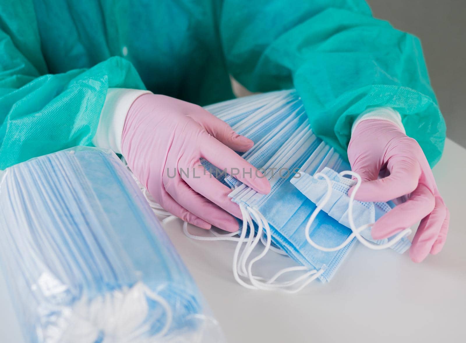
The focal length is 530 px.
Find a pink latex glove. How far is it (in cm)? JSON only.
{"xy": [183, 150], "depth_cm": 47.5}
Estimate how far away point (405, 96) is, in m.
0.515
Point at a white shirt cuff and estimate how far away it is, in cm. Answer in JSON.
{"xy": [114, 117], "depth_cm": 52.6}
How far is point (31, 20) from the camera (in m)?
0.557
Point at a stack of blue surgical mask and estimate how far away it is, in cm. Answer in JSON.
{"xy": [292, 194], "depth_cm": 46.1}
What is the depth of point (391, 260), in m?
0.463
